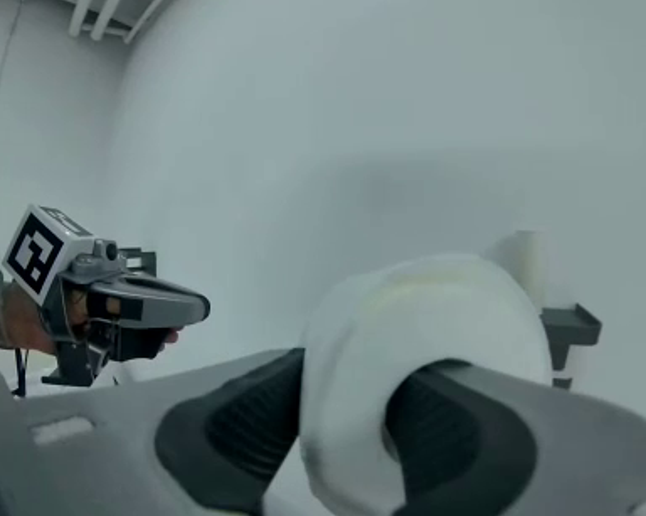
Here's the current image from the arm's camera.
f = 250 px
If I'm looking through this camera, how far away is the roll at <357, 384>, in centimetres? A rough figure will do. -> about 9 centimeters
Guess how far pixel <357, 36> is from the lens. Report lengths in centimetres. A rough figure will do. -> about 37 centimeters
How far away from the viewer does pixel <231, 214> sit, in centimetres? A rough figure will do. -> about 59 centimeters
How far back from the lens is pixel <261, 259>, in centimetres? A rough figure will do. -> about 53 centimeters
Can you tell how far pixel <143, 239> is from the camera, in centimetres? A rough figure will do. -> about 93 centimeters
